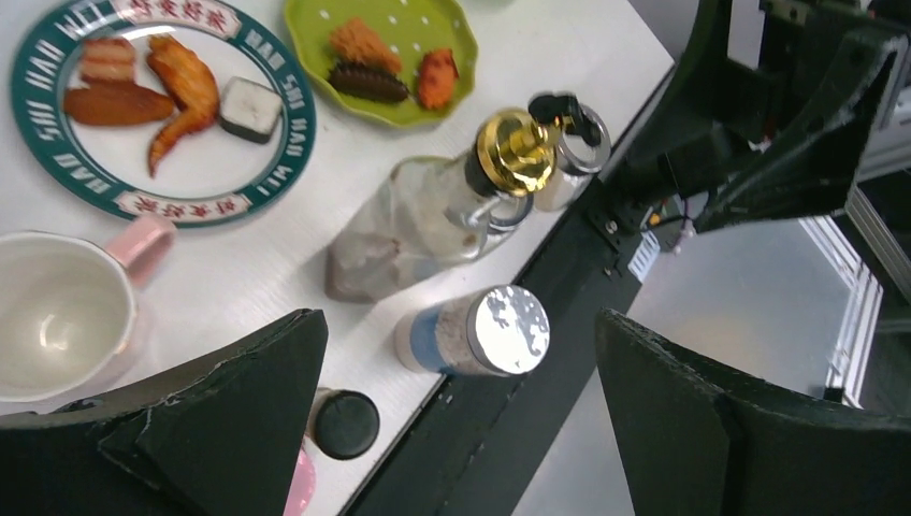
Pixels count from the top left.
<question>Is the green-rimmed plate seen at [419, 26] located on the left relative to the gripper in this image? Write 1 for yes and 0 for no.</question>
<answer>1</answer>
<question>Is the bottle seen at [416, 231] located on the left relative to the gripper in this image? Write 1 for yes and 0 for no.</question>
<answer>1</answer>
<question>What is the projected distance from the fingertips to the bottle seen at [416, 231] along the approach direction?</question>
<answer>Roughly 3.6 in ahead of the tips.</answer>
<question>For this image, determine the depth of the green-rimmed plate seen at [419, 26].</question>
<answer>19.2 in or so.</answer>
